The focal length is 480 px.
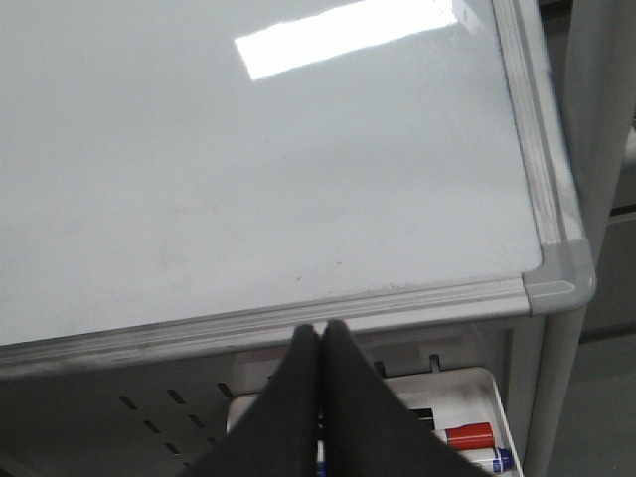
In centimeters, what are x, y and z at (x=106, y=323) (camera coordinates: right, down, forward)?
(-11.4, 5.0, 25.9)

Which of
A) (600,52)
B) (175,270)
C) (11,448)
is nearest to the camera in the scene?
(600,52)

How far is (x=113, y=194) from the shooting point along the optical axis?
26.6 centimetres

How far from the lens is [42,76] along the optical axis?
0.893 feet

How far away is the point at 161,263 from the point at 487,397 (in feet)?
0.833

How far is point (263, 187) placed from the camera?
0.843ft

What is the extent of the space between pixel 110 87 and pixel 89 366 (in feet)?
0.487

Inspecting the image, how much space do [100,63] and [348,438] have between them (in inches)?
10.42

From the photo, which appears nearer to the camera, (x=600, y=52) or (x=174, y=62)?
(x=600, y=52)

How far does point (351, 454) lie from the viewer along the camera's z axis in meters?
0.065

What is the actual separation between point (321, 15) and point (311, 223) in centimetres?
11.0

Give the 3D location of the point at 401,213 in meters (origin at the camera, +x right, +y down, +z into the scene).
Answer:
(0.041, -0.008, 0.247)

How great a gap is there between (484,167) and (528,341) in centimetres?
14.1

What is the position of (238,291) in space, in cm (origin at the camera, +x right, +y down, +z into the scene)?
(-4.3, 3.3, 25.3)

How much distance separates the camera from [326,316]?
24.4 cm

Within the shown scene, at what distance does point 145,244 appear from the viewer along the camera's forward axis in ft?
0.859

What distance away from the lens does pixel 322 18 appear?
258mm

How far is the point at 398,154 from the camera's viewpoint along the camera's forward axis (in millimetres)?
249

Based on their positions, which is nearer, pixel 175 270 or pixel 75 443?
pixel 175 270

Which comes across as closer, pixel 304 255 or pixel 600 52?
pixel 600 52

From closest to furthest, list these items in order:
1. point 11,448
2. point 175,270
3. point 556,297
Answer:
point 556,297
point 175,270
point 11,448

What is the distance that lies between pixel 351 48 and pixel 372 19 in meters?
0.018

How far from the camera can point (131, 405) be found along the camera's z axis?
14.78 inches
